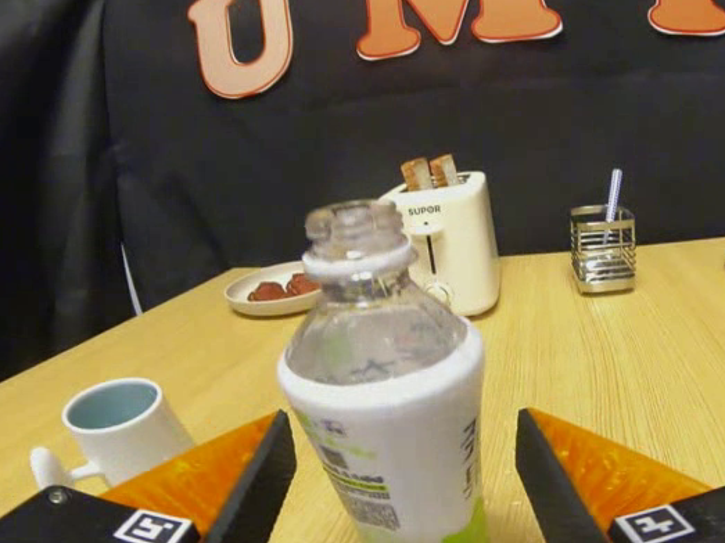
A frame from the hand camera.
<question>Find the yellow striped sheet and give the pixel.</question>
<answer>I can't find the yellow striped sheet in this picture.</answer>
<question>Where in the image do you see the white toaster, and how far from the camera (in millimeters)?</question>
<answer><452, 243>, 453 millimeters</answer>
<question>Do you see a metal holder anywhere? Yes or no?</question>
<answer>Yes.</answer>
